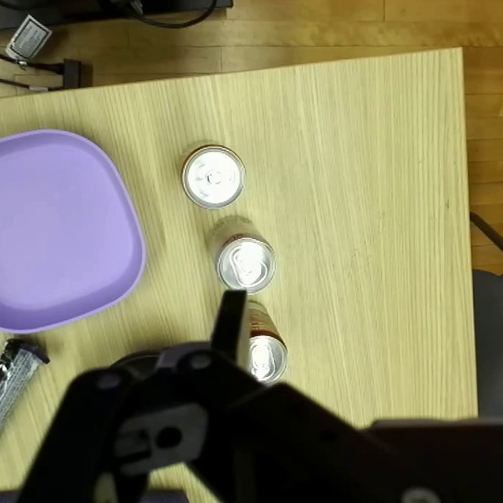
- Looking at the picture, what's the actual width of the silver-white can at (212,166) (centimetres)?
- The silver-white can at (212,166) is approximately 5.4 cm in width.
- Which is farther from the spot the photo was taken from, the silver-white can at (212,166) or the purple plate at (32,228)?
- As for the silver-white can at (212,166) and the purple plate at (32,228), the farther away is the purple plate.
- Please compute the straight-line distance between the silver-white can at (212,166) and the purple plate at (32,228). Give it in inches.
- distance from the silver-white can at (212,166) to the purple plate at (32,228) is roughly 8.3 in
